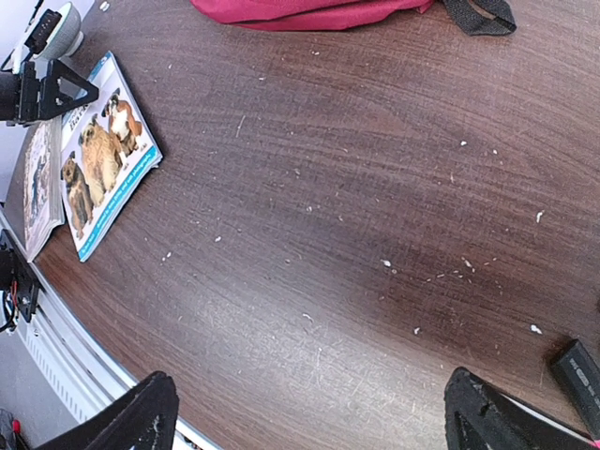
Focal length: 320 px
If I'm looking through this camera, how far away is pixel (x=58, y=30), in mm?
Pixel (x=58, y=30) sits about 322 mm away.
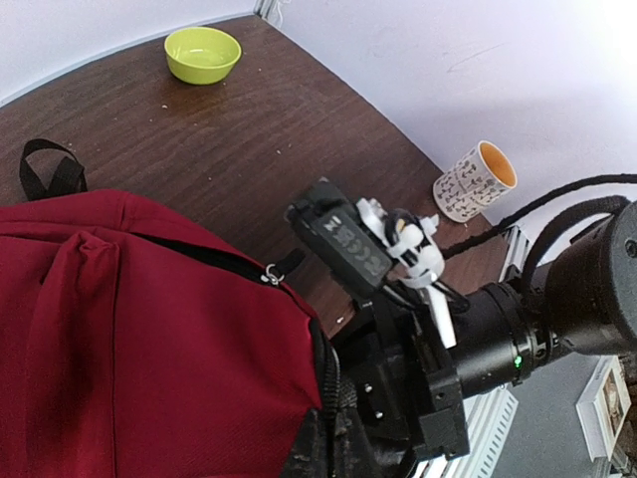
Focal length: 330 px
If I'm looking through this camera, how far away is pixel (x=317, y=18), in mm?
Pixel (x=317, y=18) sits about 587 mm away.
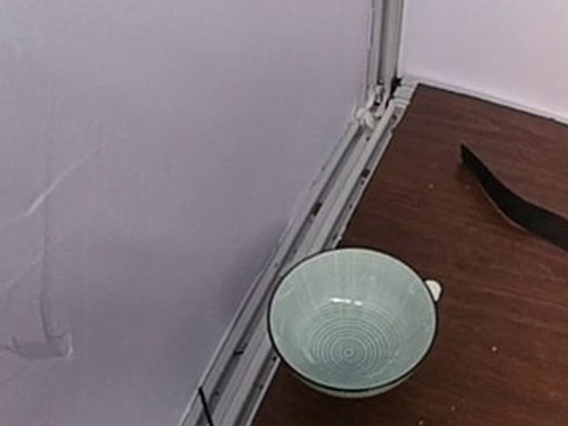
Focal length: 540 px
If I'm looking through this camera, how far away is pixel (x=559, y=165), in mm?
Pixel (x=559, y=165) sits about 518 mm away.
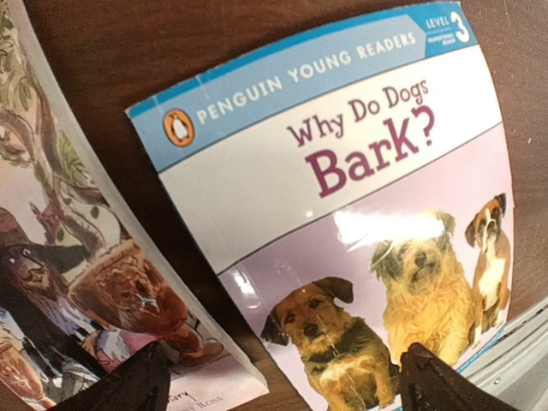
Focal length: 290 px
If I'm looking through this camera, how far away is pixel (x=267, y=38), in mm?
Pixel (x=267, y=38) sits about 92 mm away.
